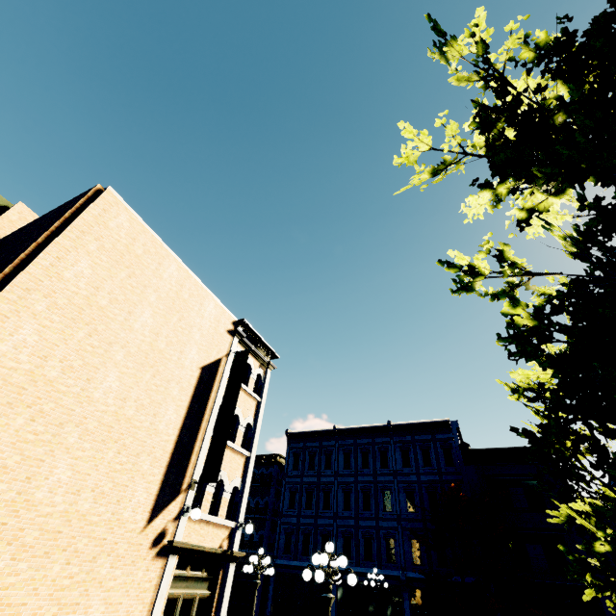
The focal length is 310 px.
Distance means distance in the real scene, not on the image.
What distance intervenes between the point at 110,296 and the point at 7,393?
3375mm

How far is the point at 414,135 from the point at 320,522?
91.4ft

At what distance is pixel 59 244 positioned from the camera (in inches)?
320

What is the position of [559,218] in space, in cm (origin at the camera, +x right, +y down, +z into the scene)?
(402, -144, 491)

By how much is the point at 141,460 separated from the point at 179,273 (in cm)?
644

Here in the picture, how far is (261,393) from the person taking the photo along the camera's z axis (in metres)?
15.2

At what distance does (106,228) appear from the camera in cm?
946

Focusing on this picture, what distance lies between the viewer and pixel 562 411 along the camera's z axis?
1030 cm

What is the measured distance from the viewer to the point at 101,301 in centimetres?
882

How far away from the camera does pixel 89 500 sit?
7469 mm

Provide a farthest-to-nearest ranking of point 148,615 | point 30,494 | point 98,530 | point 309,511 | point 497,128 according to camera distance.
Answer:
point 309,511 > point 148,615 > point 98,530 > point 30,494 > point 497,128

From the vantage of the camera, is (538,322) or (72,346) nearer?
(538,322)

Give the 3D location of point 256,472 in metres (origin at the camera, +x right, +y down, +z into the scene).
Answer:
(-5.15, 16.40, 30.78)

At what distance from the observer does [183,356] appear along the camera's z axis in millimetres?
11125

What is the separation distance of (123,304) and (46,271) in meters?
2.10

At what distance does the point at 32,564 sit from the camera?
6.29 meters

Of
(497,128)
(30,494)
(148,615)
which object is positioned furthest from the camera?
(148,615)

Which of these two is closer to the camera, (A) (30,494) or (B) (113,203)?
(A) (30,494)

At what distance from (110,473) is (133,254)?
645cm

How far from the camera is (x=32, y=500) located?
21.4 ft

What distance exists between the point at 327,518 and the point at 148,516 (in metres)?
20.2

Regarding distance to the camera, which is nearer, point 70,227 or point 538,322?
point 538,322

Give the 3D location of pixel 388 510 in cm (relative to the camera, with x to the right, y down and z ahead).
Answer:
(608, 1534, 2331)
